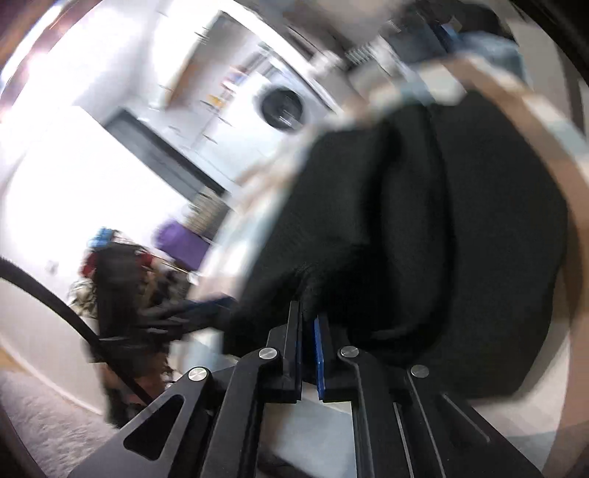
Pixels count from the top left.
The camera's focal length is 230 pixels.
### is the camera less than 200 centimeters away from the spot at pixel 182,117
No.

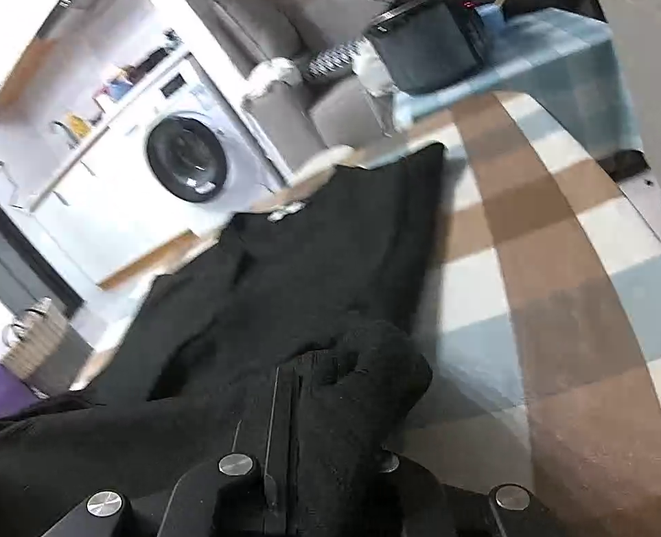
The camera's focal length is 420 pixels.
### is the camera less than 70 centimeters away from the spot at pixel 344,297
Yes.

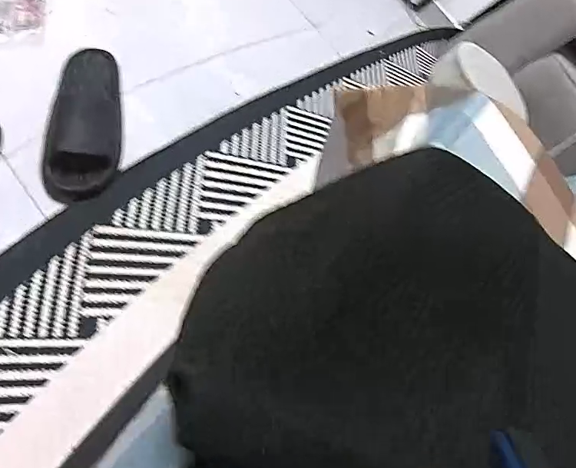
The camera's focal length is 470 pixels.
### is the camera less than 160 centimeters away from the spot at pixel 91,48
Yes.

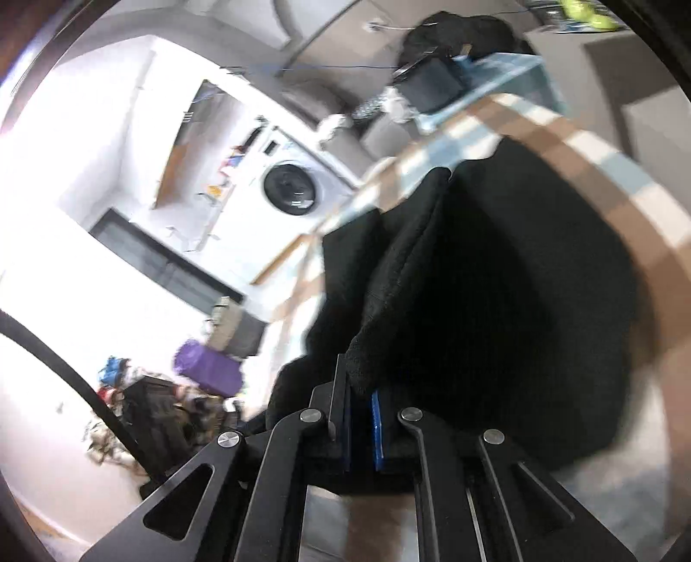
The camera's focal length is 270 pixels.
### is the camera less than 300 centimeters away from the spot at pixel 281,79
Yes.

